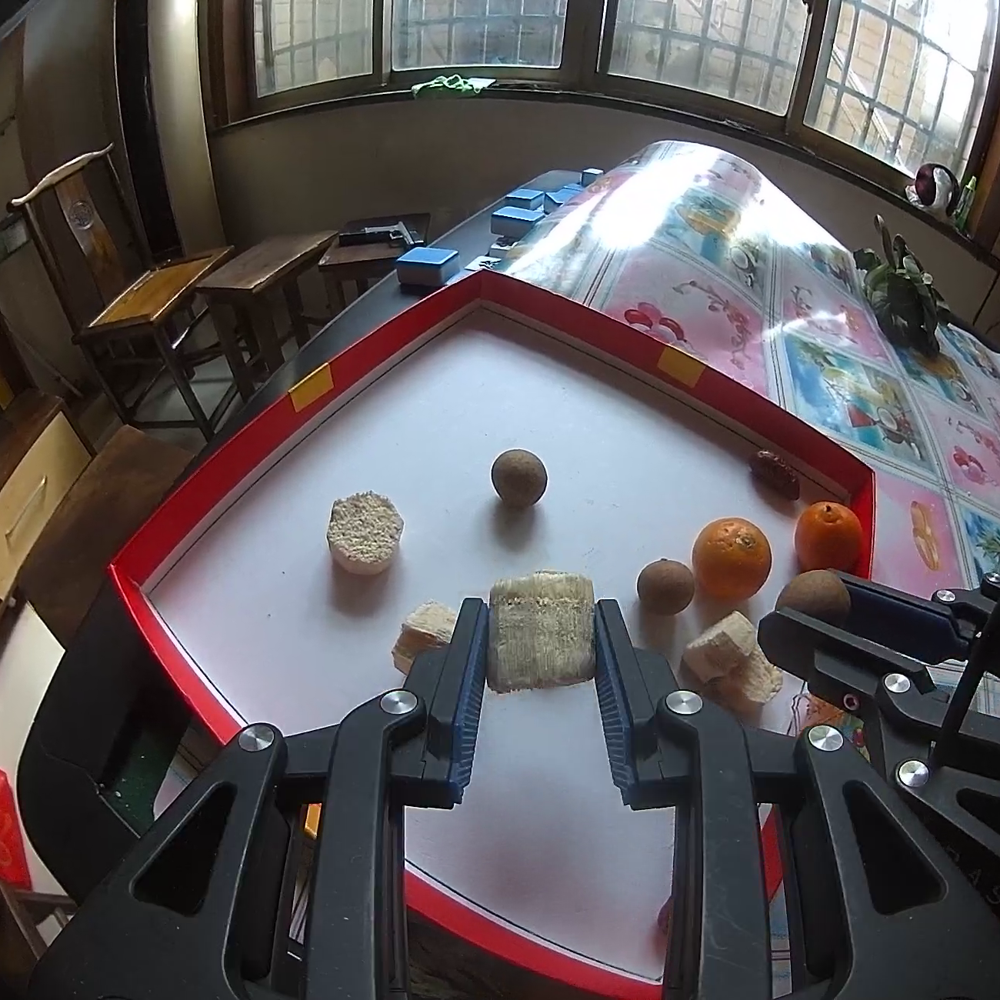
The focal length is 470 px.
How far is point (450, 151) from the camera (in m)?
1.079
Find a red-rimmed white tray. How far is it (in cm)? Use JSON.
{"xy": [558, 880], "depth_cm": 11.8}
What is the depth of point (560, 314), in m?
0.262
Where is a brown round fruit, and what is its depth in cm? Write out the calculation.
Pixel: (665, 585)
Opposite edges: (665, 559), (665, 614)
Size in the image = 614 - 559 = 55 px
Physical size ≈ 2.0 cm
Depth = focal length * physical size / size in the image = 470 * 2.0 / 55 = 17.1 cm
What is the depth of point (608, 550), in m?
0.191
